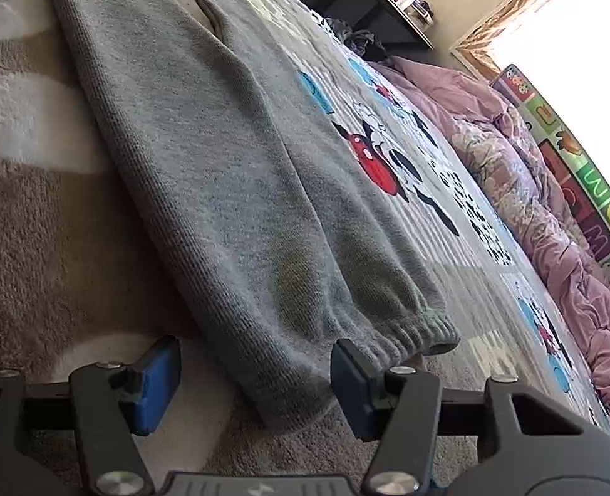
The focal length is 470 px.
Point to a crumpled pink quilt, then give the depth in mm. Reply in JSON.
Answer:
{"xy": [576, 253], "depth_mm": 1333}

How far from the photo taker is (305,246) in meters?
0.216

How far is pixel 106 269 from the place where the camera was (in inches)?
5.77

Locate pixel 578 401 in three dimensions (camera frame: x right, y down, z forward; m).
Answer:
(0.492, 0.270, 0.695)

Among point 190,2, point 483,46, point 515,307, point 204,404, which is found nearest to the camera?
point 204,404

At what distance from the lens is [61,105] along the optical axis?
17.1cm

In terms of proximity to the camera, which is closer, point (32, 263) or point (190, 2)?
point (32, 263)

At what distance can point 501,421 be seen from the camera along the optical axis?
2.87 inches

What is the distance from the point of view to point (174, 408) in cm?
13.6

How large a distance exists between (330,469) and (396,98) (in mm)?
1036

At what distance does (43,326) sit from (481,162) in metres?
1.502

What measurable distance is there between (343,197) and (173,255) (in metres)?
0.148

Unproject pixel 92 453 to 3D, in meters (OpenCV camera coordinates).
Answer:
(-0.032, 0.032, 0.061)

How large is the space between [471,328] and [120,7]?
1.248ft

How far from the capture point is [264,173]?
232 millimetres

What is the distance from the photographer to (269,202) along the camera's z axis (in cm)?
21.9

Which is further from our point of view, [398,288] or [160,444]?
[398,288]

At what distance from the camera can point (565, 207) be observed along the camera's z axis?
1.567 meters
